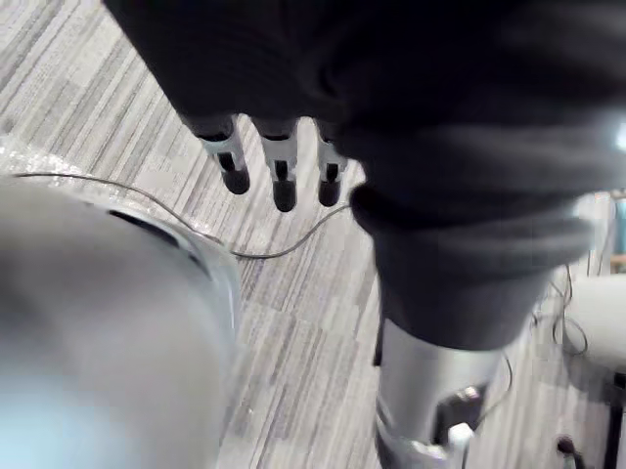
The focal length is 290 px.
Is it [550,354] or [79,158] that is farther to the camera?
[550,354]

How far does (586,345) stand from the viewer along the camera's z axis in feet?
4.079

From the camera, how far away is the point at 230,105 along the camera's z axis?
0.250 feet

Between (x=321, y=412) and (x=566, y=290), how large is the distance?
1105 mm

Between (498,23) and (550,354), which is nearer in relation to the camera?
(498,23)

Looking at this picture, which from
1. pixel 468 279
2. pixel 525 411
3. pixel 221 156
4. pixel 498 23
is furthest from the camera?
pixel 525 411

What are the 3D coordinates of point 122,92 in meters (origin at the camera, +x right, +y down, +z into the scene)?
(-0.411, -0.320, 0.622)

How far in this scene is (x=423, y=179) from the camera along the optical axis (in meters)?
0.055

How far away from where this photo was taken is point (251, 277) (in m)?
0.669

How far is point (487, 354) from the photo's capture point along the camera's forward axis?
0.339ft

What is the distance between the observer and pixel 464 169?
5.1 centimetres

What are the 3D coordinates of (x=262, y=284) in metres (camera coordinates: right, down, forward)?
(-0.131, 0.090, 0.677)

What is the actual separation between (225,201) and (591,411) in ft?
5.673

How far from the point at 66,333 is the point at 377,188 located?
0.190 m

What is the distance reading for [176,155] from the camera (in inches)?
25.24

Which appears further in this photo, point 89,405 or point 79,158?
point 79,158

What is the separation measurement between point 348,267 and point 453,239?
0.703 m

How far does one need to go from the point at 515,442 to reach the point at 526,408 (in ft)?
0.392

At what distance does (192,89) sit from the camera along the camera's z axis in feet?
0.238

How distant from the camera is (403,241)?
81 millimetres

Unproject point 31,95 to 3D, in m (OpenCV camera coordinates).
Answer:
(-0.556, -0.291, 0.569)

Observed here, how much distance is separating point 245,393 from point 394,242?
67.8 cm

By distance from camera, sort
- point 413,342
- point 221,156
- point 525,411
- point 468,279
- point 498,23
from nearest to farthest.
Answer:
point 498,23 → point 468,279 → point 413,342 → point 221,156 → point 525,411
